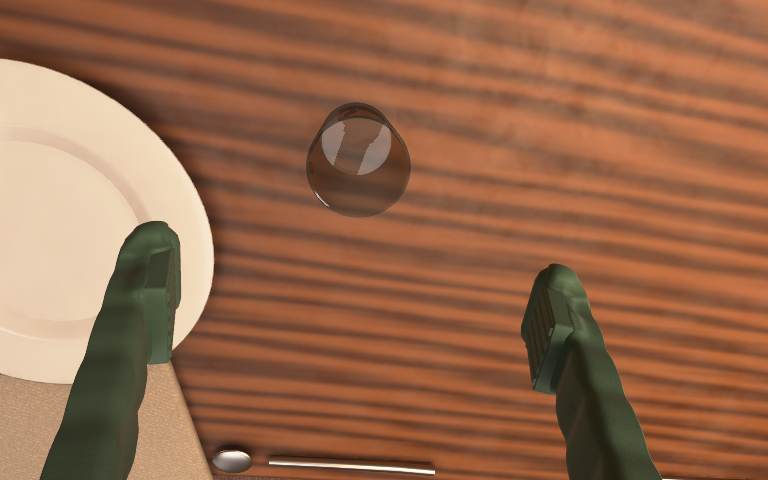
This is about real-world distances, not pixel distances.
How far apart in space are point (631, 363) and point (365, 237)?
1.091ft

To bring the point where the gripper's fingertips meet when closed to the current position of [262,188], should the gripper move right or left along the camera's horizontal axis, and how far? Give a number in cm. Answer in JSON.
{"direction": "left", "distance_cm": 9.9}

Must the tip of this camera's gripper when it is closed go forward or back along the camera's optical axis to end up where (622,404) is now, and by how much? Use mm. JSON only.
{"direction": "back", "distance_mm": 62}

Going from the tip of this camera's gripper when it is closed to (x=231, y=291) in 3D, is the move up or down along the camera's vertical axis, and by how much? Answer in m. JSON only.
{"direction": "down", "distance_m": 0.034}

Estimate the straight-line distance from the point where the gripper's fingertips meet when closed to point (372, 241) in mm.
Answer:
276

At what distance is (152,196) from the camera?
0.40 meters

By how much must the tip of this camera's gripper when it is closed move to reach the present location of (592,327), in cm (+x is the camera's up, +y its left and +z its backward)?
(-1.1, -7.2, 3.0)

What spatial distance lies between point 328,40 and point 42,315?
0.37 meters

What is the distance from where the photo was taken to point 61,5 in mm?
359

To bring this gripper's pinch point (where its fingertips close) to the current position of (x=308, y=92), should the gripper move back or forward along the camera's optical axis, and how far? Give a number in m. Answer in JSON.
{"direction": "forward", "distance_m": 0.219}

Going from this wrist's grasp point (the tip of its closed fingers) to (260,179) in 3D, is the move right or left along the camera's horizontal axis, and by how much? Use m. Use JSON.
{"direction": "left", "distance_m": 0.100}

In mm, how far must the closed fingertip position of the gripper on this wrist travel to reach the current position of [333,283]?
294

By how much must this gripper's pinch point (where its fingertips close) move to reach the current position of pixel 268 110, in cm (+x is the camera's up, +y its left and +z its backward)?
(12.3, 8.8, -22.3)

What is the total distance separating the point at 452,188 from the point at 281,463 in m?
0.36

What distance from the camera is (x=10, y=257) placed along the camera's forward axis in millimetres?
428

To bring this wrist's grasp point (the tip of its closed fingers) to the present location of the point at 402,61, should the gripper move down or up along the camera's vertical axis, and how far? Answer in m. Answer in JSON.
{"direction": "up", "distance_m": 0.161}

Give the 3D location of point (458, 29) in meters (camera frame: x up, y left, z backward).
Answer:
(0.169, -0.060, -0.384)

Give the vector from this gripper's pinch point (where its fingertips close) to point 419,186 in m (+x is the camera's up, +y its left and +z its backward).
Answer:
(0.064, -0.040, -0.257)

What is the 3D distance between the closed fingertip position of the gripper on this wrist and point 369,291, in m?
0.30

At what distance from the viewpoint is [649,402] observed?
1.819 feet
